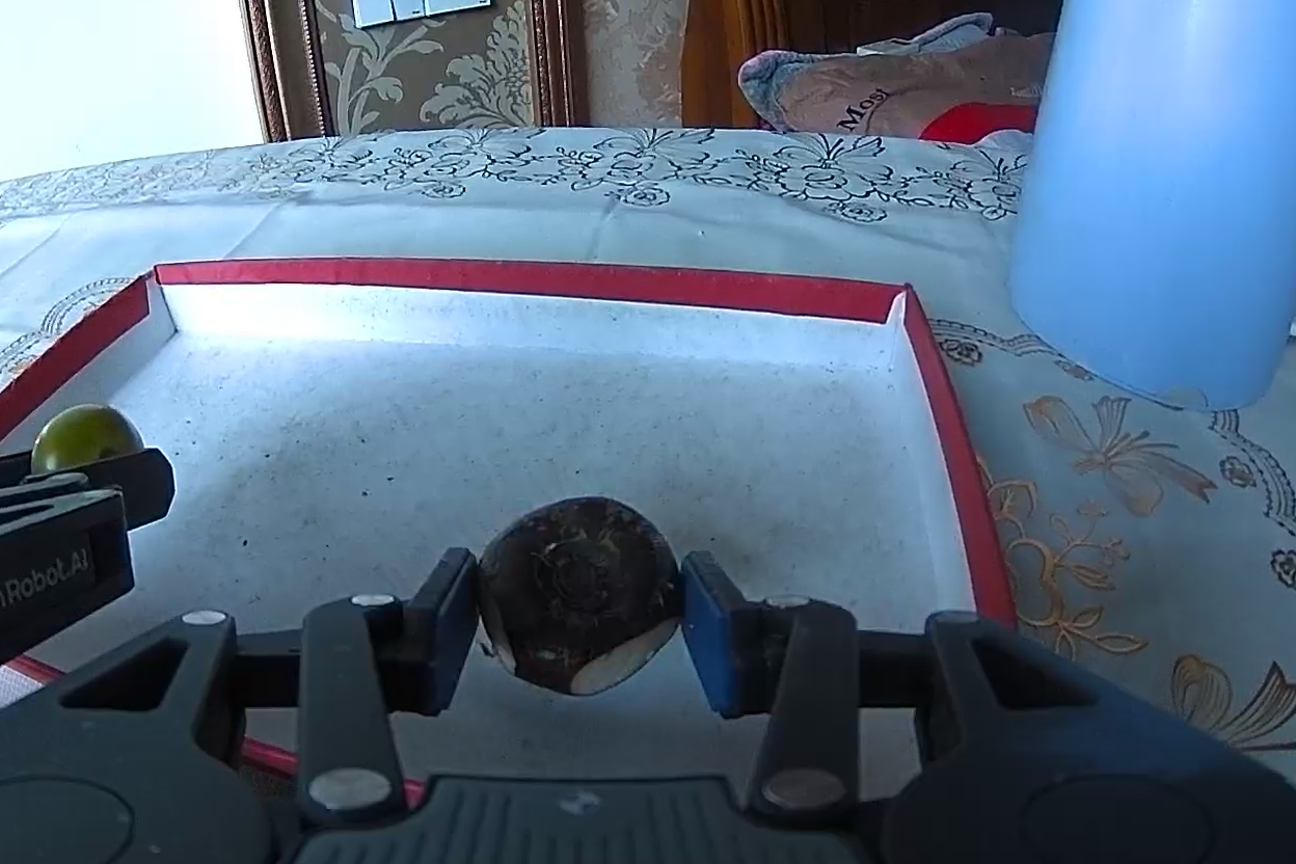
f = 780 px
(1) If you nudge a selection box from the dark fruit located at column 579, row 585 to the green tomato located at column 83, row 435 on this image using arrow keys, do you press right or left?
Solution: left
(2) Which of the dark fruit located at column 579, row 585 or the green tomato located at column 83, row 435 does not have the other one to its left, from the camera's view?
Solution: the green tomato
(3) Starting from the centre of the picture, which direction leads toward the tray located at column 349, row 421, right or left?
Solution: left
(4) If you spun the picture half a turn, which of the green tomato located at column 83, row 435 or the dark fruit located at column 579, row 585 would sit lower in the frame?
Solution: the green tomato
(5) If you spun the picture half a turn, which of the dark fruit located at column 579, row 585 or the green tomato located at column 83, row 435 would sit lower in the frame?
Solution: the green tomato
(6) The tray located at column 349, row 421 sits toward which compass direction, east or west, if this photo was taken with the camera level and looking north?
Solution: west
